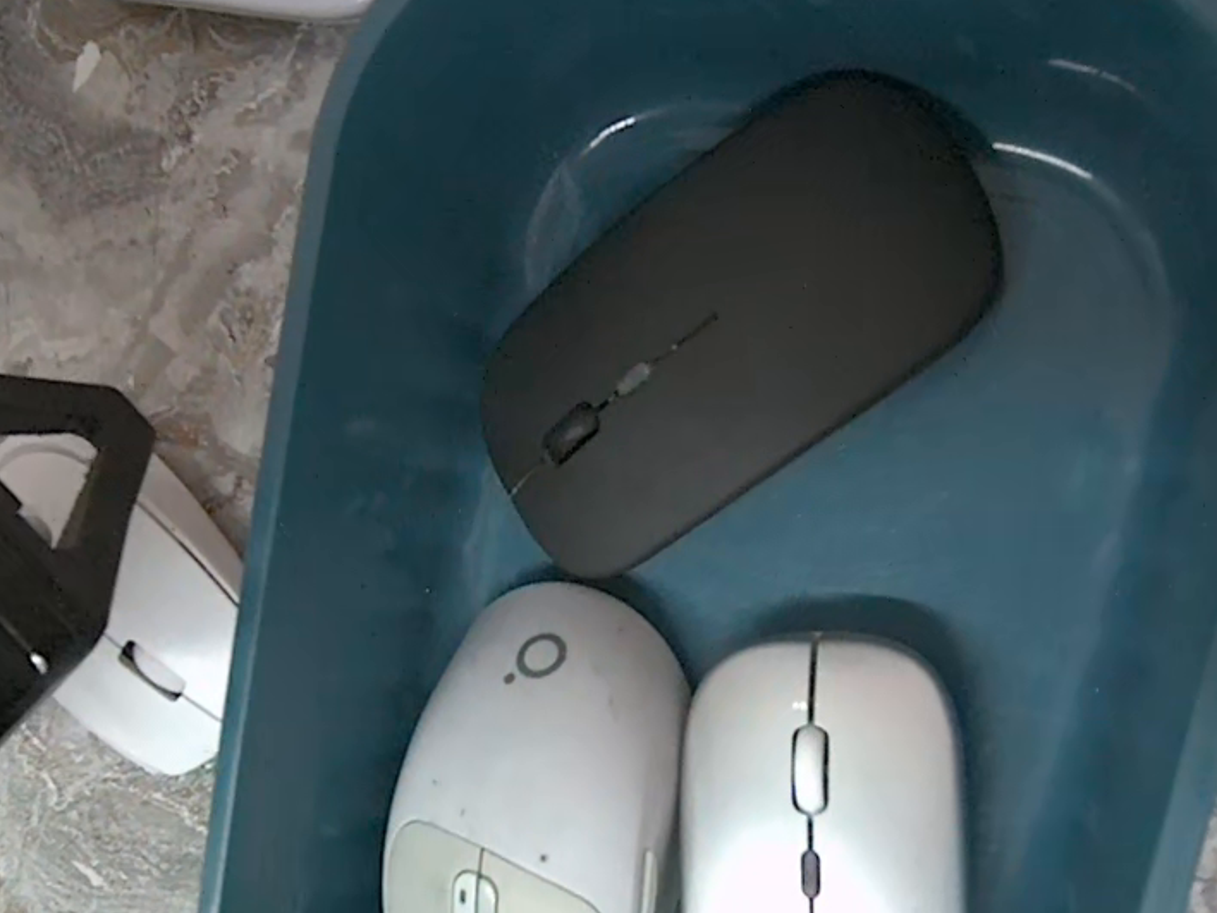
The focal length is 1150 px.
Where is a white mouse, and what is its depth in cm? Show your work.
Pixel: (532, 815)
Edges: (387, 831), (667, 864)
Size in pixels = sqrt((667 - 387)^2 + (864 - 831)^2) = 282 px
True size: about 6.1 cm
Distance = focal length * true size / size in pixels = 1150 * 6.1 / 282 = 24.9 cm
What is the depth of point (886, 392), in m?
0.222
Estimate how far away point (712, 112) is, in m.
0.243
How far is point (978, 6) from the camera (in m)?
0.189
